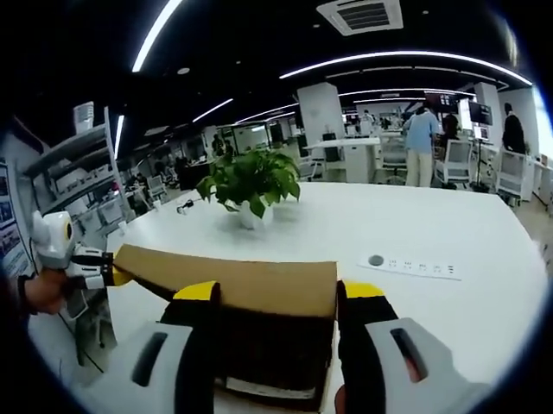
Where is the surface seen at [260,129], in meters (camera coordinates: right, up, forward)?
(-0.535, 2.389, 5.503)

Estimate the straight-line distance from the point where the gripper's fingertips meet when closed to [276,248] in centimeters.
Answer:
41.8

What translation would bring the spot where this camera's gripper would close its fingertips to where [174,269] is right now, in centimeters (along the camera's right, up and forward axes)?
(-10.0, -0.2, 0.6)

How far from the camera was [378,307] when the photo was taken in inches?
2.72

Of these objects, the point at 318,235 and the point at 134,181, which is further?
the point at 134,181

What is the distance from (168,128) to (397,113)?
23.985ft

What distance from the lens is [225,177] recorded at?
599 millimetres

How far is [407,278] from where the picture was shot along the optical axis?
0.305m

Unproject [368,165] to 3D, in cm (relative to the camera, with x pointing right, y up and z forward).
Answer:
(152.9, 65.3, 273.7)

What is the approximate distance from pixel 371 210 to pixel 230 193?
0.508 metres

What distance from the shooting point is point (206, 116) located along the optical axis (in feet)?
17.082

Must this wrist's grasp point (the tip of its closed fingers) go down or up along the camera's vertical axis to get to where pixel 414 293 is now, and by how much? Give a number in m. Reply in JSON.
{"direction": "down", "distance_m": 0.130}

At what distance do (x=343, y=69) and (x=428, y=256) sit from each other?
501.5 centimetres

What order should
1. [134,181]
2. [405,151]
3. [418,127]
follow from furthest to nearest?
[134,181]
[405,151]
[418,127]

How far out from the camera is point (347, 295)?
8.5 cm

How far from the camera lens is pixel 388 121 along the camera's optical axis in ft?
14.537

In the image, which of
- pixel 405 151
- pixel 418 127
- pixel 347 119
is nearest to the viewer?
pixel 418 127

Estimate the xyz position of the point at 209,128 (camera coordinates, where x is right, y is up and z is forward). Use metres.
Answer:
(-2.217, 2.468, 5.329)

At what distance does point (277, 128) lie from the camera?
551.2 centimetres

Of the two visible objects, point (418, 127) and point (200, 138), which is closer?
point (418, 127)

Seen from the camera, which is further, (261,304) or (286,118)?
(286,118)

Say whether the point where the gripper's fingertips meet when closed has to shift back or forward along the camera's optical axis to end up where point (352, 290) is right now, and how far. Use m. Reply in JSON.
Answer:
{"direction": "back", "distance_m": 0.039}

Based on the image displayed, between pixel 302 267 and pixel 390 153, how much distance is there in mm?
2924

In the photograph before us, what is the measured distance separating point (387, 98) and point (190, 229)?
6.354 metres

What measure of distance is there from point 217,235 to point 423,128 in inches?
86.00

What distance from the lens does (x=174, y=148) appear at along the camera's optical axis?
502.9cm

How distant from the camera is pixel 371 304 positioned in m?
0.074
